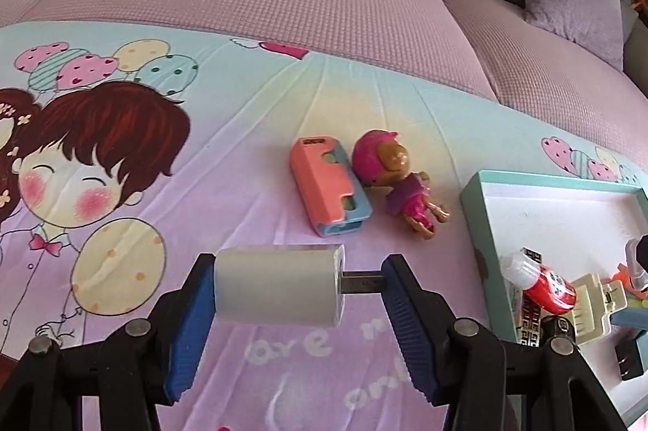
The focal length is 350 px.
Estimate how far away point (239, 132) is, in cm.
25.6
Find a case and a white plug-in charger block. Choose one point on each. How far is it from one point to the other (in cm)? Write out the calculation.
Case: pixel (328, 186), depth: about 21.7 cm
White plug-in charger block: pixel (279, 284), depth: about 11.3 cm
Gap across the image: about 3.9 cm
Depth gap = 21.7 - 11.3 = 10.4 cm
Straight-line distance = sqrt(gap across the image^2 + depth gap^2) = sqrt(3.9^2 + 10.4^2) = 11.1 cm
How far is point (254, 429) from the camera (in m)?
0.14
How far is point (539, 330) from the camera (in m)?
0.17
